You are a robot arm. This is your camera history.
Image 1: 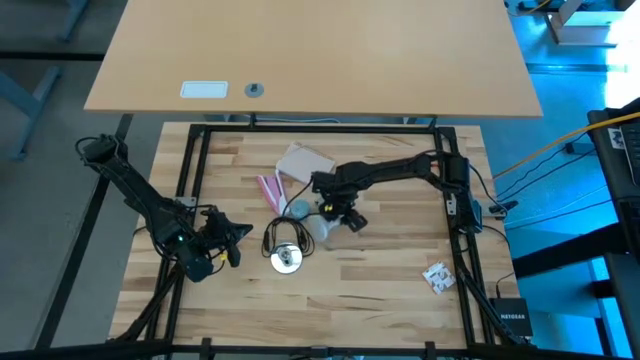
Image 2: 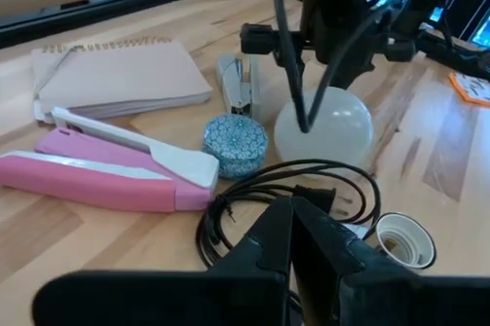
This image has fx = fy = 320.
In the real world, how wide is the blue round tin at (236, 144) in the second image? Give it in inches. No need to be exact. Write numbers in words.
Two inches
